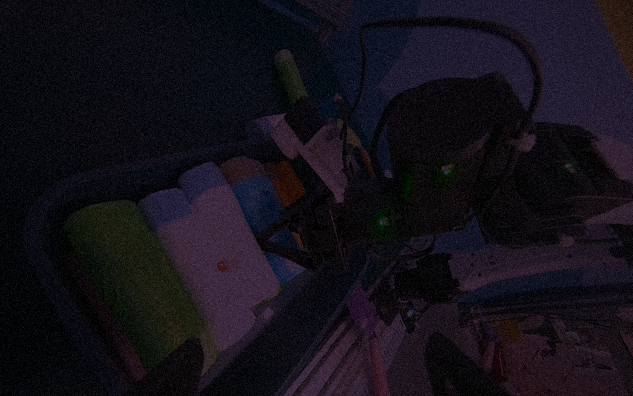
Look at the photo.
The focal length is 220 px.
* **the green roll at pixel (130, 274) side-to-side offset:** 5.2 inches to the left
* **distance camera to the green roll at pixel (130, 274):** 6.3 inches
